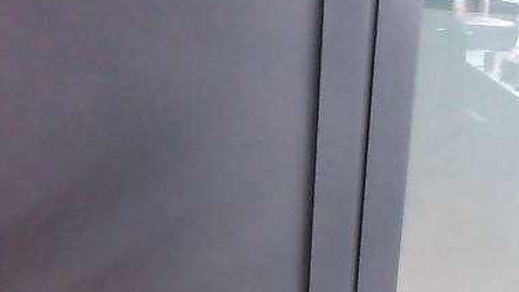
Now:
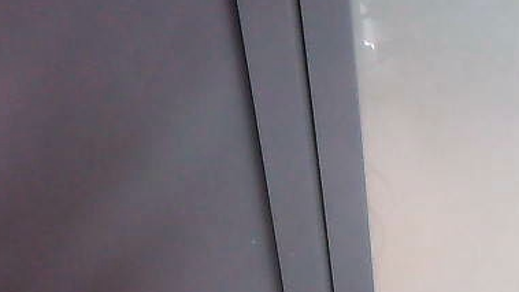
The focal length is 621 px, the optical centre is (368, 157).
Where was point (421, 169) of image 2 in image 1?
out of view
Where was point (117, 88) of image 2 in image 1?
out of view
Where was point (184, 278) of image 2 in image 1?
out of view
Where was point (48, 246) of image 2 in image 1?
out of view
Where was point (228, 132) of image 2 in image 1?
out of view
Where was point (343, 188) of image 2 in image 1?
out of view
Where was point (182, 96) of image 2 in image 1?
out of view
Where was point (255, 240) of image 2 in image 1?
out of view
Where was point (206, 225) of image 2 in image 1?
out of view
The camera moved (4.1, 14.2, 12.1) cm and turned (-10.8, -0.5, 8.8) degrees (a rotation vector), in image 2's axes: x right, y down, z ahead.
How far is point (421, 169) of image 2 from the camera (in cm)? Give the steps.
In image 1: out of view, so can't triangulate
Estimated depth ≈ 37.2 cm
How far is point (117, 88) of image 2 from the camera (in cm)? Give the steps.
In image 1: out of view, so can't triangulate
Estimated depth ≈ 31.6 cm
